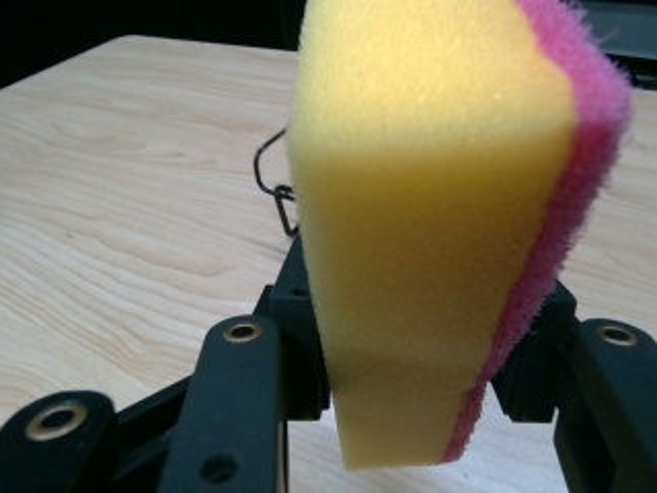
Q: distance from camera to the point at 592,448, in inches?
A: It's about 2.5 in away.
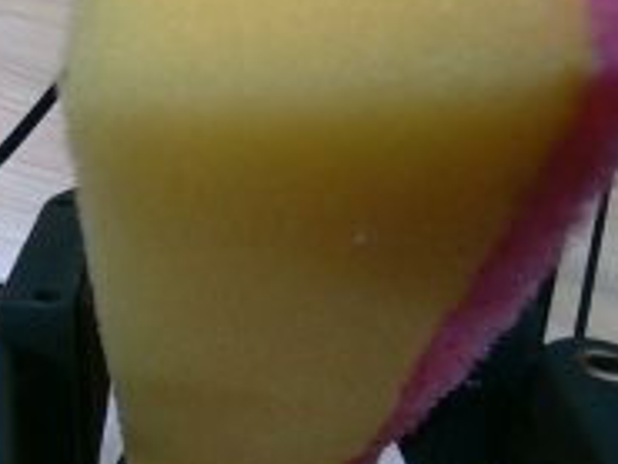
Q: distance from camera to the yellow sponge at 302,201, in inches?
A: It's about 1.5 in away.
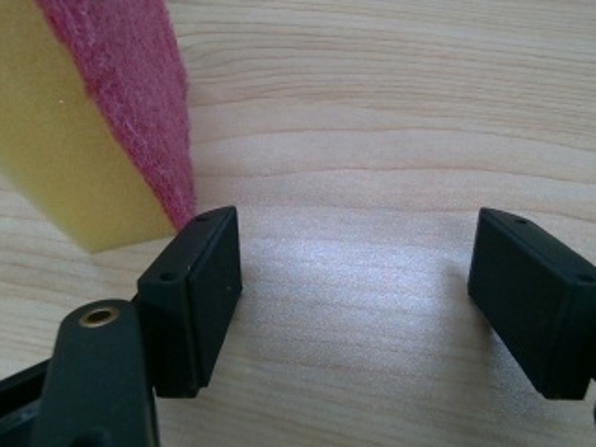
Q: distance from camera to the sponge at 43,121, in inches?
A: It's about 2.9 in away.
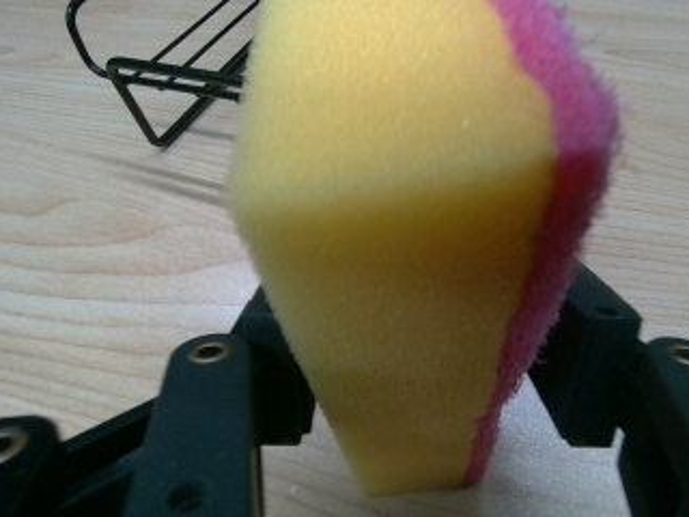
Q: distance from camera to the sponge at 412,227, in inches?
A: It's about 1.5 in away.
